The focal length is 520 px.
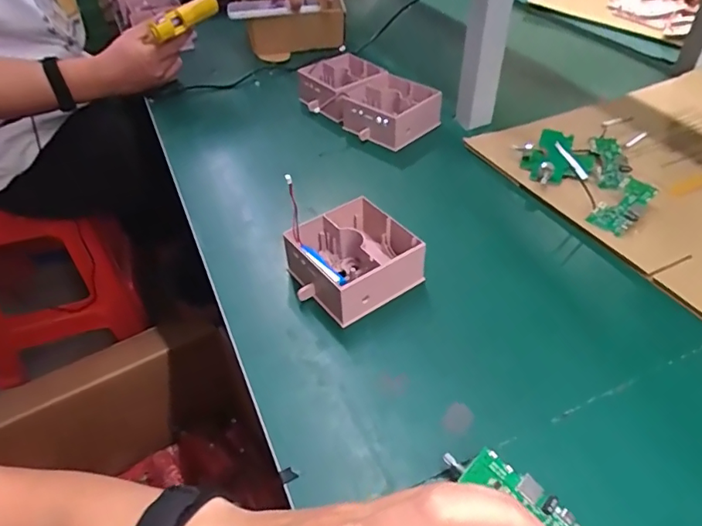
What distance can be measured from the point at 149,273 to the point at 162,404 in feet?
2.20

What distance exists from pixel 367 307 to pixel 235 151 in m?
0.37

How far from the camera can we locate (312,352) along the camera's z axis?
0.46 meters

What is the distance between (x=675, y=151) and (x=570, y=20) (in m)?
0.54

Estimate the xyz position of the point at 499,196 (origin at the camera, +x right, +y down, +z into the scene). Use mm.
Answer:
(177, -80, 623)

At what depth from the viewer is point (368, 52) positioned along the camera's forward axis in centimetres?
97.5

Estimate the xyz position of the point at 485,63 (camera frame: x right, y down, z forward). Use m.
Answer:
(0.175, -0.259, 0.676)

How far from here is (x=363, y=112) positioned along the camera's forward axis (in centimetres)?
71.0

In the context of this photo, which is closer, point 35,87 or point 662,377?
point 662,377

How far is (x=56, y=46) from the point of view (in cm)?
92.8

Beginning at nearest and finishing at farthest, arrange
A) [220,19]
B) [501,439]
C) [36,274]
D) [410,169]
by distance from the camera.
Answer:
[501,439], [410,169], [220,19], [36,274]

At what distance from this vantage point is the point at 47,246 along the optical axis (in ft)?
3.69

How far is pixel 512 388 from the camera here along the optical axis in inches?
16.84

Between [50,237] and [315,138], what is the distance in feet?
2.27

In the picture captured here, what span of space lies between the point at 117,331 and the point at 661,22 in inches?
54.05

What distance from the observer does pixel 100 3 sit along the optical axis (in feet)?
3.59

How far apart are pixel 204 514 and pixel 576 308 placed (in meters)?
0.37

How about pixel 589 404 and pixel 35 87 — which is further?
pixel 35 87

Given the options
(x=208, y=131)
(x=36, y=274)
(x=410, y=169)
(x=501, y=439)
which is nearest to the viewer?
(x=501, y=439)

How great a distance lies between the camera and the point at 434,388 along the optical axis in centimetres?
43.0

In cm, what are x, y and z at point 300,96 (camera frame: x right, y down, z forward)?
(-8.0, -26.2, 81.7)

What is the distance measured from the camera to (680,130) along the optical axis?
0.72m

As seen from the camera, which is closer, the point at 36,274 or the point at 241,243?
the point at 241,243
